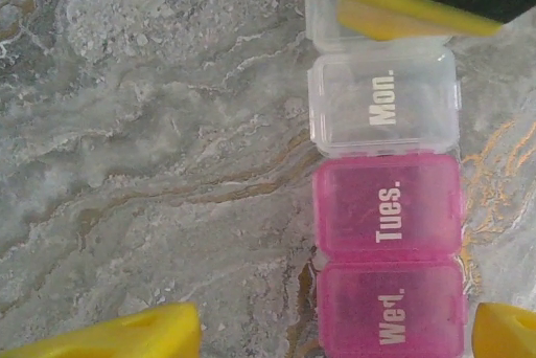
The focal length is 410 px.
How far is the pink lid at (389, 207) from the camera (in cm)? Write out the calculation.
True size ≈ 4.0 cm
Edges: (316, 211), (462, 204)
Apparent size = √((462 - 316)² + (211 - 204)²) = 146 px
Distance = focal length · true size / apparent size = 410 · 4.0 / 146 = 11.2 cm
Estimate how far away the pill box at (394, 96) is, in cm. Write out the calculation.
True size ≈ 4.0 cm
Edges: (310, 100), (459, 93)
Apparent size = √((459 - 310)² + (100 - 93)²) = 149 px
Distance = focal length · true size / apparent size = 410 · 4.0 / 149 = 11.0 cm
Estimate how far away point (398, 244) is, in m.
0.112
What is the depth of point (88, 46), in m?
0.142
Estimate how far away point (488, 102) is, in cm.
13.1
